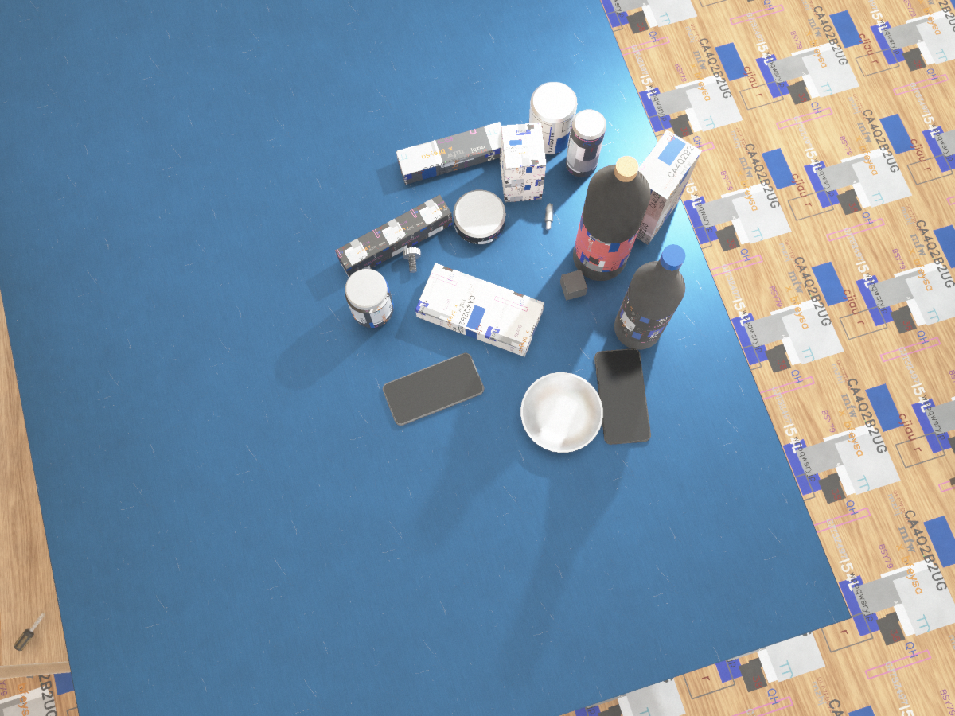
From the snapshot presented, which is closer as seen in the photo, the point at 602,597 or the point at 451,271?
the point at 602,597

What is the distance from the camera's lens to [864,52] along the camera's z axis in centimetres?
238.2

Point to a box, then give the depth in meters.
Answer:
(479, 309), 1.497 meters

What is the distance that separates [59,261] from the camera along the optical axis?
1.565m

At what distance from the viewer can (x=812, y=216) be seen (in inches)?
89.00

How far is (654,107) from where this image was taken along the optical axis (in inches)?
92.30

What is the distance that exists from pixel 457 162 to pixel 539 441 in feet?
1.589

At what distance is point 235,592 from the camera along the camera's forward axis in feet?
4.648

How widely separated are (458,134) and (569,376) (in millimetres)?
448

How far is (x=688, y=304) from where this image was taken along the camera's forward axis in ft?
5.039

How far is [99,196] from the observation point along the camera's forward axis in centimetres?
159.6

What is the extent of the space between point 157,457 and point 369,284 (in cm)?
42.4

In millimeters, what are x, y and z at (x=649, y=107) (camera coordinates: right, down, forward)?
(420, -613, 2344)

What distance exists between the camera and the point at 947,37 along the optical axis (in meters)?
2.392

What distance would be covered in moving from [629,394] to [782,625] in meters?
0.404

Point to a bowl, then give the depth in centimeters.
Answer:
[562,412], 148.4 centimeters

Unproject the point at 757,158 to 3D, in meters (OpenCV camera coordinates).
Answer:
(0.673, -0.480, 2.304)

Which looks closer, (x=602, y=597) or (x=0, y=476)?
(x=602, y=597)

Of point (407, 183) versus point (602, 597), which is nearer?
point (602, 597)
